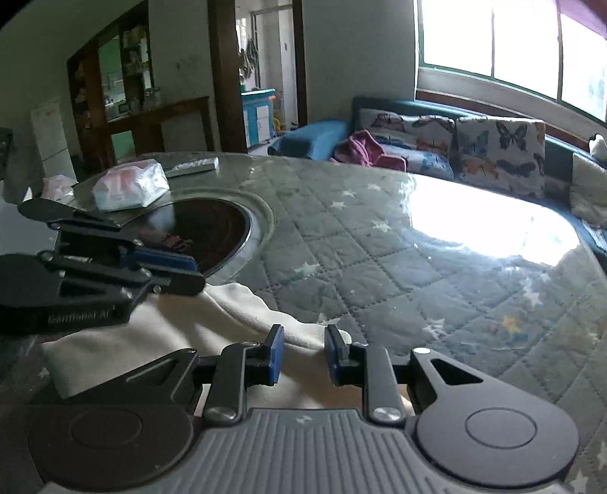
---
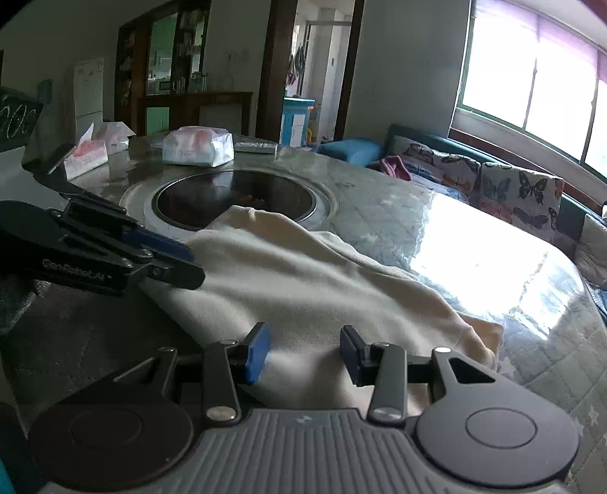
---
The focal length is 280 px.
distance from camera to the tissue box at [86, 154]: 0.41m
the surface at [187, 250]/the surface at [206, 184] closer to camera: the surface at [187, 250]
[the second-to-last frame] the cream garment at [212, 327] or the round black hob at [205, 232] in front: the cream garment
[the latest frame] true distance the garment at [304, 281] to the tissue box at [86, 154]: 0.54m
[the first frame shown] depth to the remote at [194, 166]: 0.53m
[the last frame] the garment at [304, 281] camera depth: 0.21m
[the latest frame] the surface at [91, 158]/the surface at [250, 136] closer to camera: the surface at [91, 158]
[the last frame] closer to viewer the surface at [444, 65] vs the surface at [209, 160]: the surface at [209, 160]
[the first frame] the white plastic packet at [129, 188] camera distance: 0.38m
